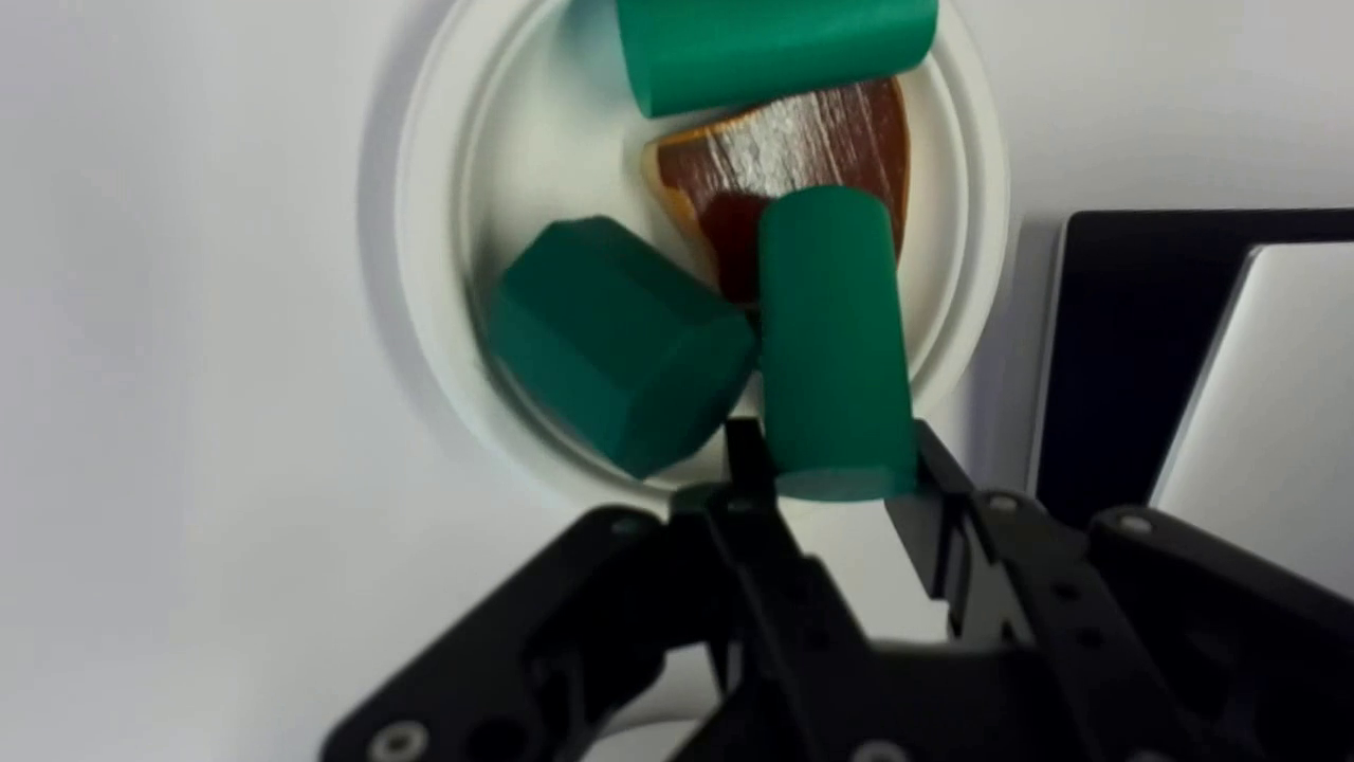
**Question:** Is the green cylinder's width under 1 centimeter? Answer yes or no.
**Answer:** no

**Question:** Which one's further back, the brown wedge or the dark green hexagonal block?
**Answer:** brown wedge

**Question:** Give the depth of the plate relative to the camera. I need it in cm. Just the number.
**Answer:** 16.2

**Question:** Estimate the actual length of the green cylinder. I need it in cm. Just the number.
**Answer:** 6.5

**Question:** If you measured straight from the plate at pixel x=433, y=213 to the brown wedge at pixel x=784, y=149 with a ruler, what would you get? I need it in cm. Just the number.
**Answer:** 7.7

**Question:** For the log: distance between the green cylinder at pixel x=835, y=319 and the dark green hexagonal block at pixel x=624, y=350? I need it in cm. Just the number.
**Answer:** 4.2

